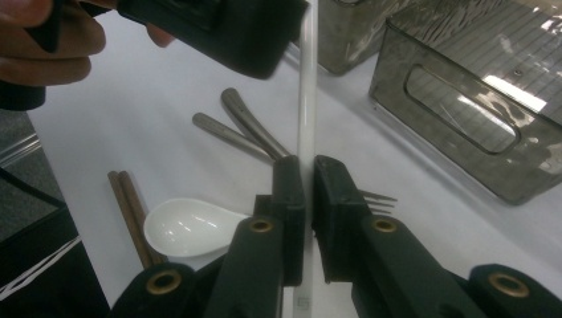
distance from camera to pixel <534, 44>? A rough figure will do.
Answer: About 0.29 meters
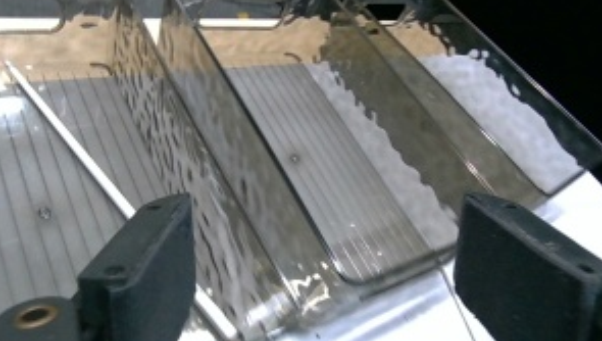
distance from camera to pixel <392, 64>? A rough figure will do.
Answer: About 0.41 meters
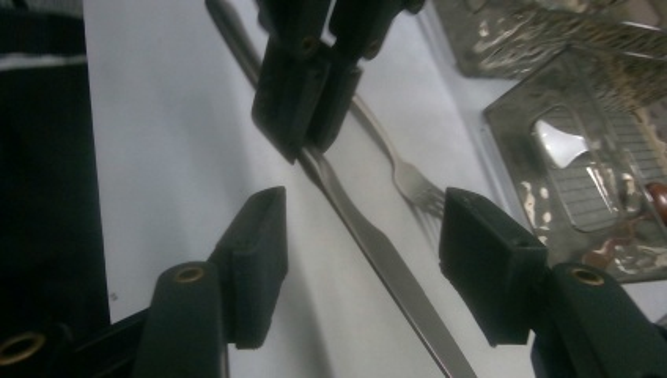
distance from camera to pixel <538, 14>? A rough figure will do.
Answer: About 0.23 meters
